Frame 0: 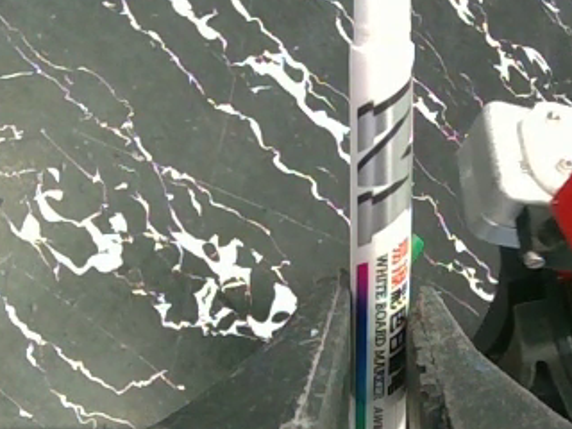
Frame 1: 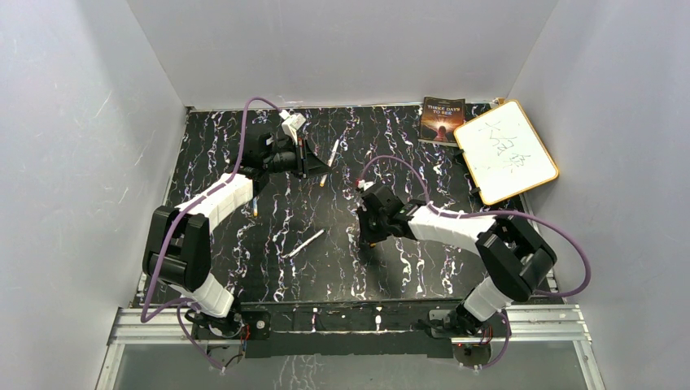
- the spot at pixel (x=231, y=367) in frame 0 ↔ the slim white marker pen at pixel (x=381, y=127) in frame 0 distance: 22.8 cm
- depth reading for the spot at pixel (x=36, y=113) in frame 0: 31.2 cm
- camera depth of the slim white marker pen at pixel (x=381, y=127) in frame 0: 11.7 cm
